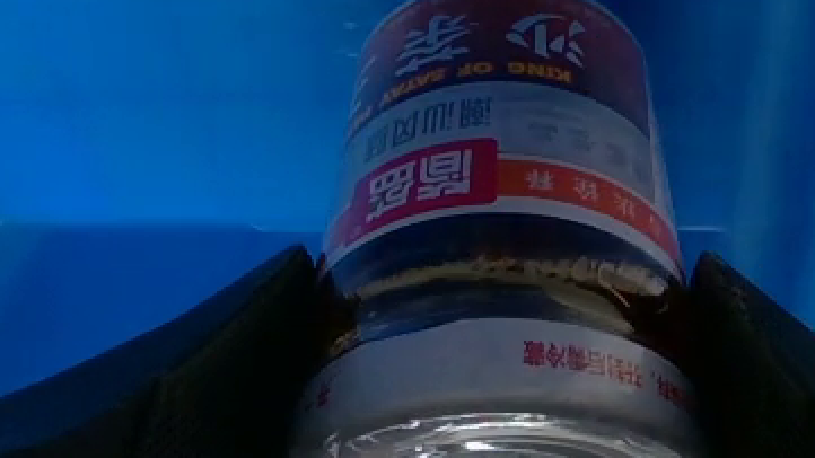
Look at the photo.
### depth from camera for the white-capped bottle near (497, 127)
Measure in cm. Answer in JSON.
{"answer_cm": 12.8}

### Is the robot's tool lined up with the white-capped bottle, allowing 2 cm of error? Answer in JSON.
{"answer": false}

